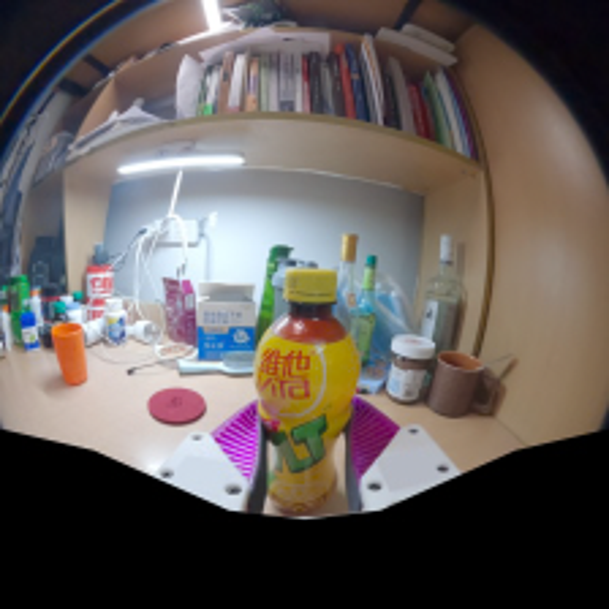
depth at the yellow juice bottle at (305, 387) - 91 mm.
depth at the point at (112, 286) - 530 mm.
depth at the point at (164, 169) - 499 mm.
